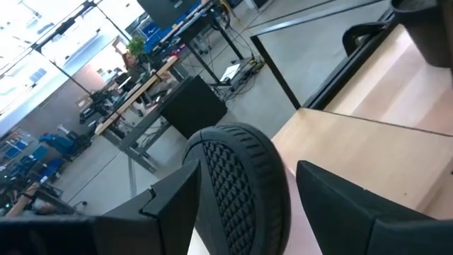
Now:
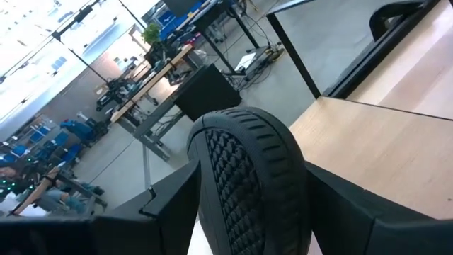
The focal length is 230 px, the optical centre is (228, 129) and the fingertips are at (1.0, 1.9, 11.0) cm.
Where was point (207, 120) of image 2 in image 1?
[205, 134]
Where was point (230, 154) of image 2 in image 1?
[225, 161]
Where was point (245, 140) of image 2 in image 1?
[237, 149]
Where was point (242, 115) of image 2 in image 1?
[234, 130]
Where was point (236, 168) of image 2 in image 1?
[230, 172]
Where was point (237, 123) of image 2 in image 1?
[231, 136]
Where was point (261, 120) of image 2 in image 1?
[249, 134]
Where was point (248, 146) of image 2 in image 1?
[239, 154]
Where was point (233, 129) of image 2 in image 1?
[227, 141]
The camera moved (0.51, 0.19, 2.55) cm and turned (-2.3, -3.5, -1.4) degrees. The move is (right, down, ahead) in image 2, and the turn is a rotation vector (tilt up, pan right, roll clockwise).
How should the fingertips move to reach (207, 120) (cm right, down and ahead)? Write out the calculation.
In image 1: (205, 134)
Lens distortion: small
Corrected for the turn = (205, 134) rotated by (2.3, 3.5, 1.4) degrees = (219, 124)
Parallax in x = 219 - 207 = 12 px
Pixels from centre = 219 - 228 = -9 px
Depth = (focal length * move right - pixels from centre * move ahead) / parallax = (230 * 0.51 - (-9) * 2.55) / 12 = (117.3 - (-22.95)) / 12 = 140.25 / 12 = 11.7 cm
Right of the camera = (x - centre x) * depth / focal length = (207 - 228) * 11.7 / 230 = -1.1 cm
Down from the camera = (y - centre y) * depth / focal length = (120 - 129) * 11.7 / 230 = -0.5 cm
From the fingertips = (right, down, depth) - fingertips = (-1.1, -0.5, 11.7) - (1.0, 1.9, 11.0) = (-2.1, -2.4, 0.7) cm
If I closed now, would that point be between the fingertips? no
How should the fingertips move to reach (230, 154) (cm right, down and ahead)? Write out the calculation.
In image 1: (225, 161)
Lens distortion: small
Corrected for the turn = (225, 161) rotated by (2.3, 3.5, 1.4) degrees = (238, 152)
Parallax in x = 238 - 230 = 8 px, too small to triangulate
Estimated depth ~ 10.1 cm
Right of the camera = (x - centre x) * depth / focal length = (230 - 228) * 10.1 / 230 = 0.1 cm
Down from the camera = (y - centre y) * depth / focal length = (154 - 129) * 10.1 / 230 = 1.1 cm
From the fingertips = (right, down, depth) - fingertips = (0.1, 1.1, 10.1) - (1.0, 1.9, 11.0) = (-0.9, -0.8, -0.9) cm
If I closed now, would that point be between the fingertips? maybe
